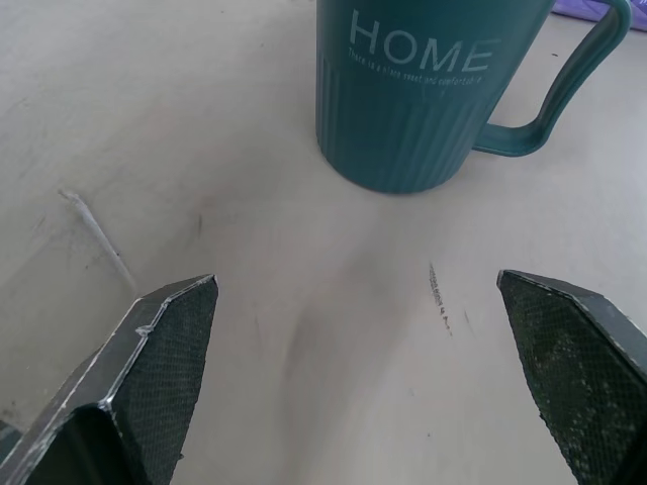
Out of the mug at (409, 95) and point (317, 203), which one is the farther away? point (317, 203)
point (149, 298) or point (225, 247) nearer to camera point (149, 298)
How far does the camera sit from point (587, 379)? 6.8 centimetres
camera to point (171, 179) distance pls 16.8 centimetres
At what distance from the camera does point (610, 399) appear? 6.3 centimetres
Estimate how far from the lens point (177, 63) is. 20.4 centimetres
